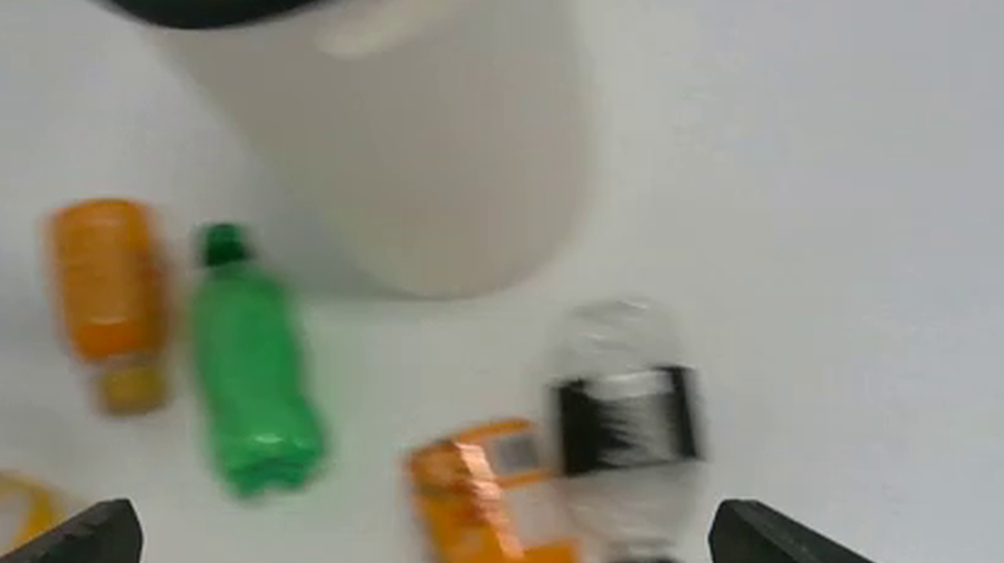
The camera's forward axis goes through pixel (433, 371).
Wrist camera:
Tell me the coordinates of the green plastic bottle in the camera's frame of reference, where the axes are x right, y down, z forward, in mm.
[-82, 30, 474]
